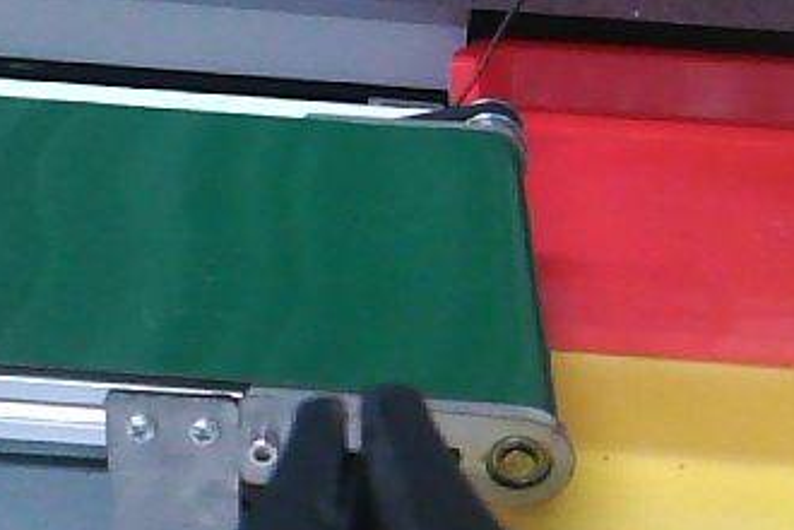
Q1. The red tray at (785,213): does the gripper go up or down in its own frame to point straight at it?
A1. Shift down.

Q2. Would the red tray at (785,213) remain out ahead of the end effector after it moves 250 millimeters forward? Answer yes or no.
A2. Yes

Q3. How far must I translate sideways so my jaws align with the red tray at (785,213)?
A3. Something like 18.2 centimeters to the right.

